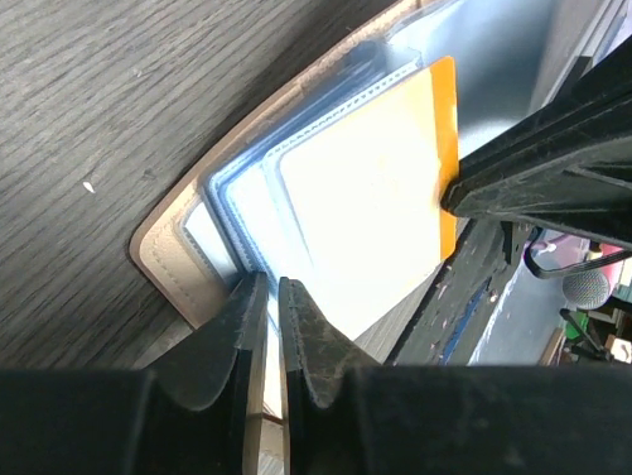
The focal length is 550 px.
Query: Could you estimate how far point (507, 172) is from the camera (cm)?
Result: The camera is 16.6 centimeters from point (507, 172).
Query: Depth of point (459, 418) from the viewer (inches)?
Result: Point (459, 418) sits about 1.3 inches away.
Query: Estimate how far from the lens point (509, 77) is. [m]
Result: About 0.181 meters from the camera.
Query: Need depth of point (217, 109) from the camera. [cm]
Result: Close to 12.8 centimeters.
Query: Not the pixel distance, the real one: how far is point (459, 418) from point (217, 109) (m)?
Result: Roughly 0.108 meters in a straight line.
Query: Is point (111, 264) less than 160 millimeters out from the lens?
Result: yep
